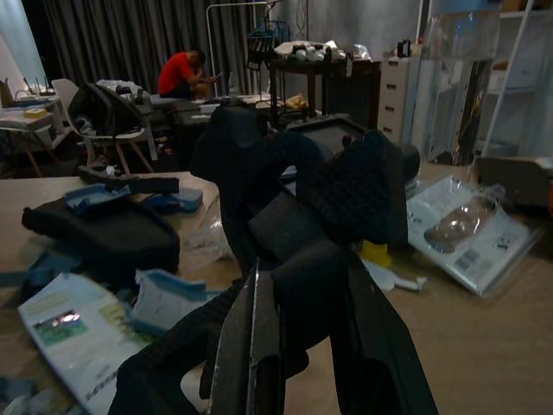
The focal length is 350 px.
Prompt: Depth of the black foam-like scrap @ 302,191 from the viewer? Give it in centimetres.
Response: 10.2 cm

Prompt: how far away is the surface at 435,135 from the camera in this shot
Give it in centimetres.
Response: 39.1 cm

